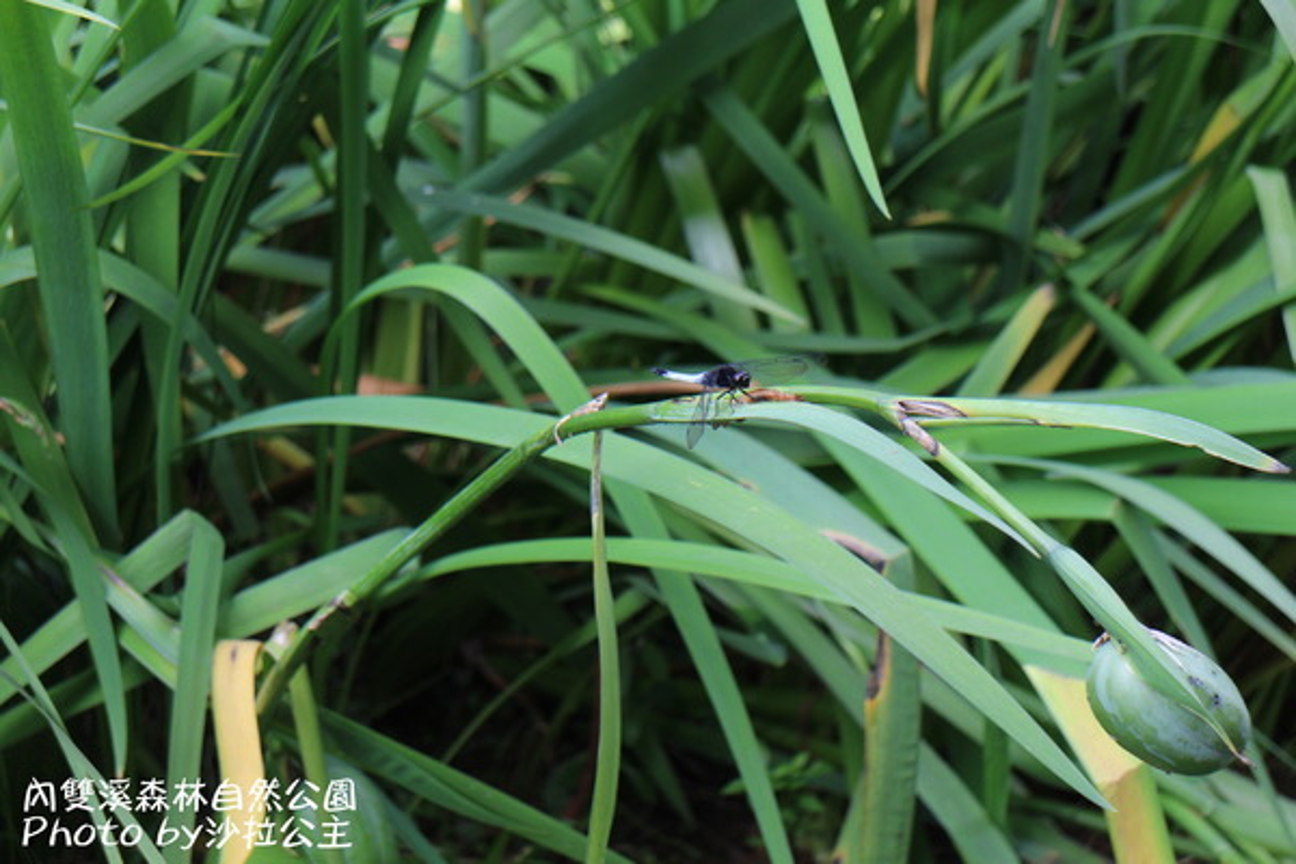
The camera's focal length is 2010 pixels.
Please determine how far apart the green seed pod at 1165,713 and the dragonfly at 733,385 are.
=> 9.1 inches
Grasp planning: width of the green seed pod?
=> 1.4 inches
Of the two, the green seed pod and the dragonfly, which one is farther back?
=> The dragonfly
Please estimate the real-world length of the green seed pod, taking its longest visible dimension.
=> 2.0 inches
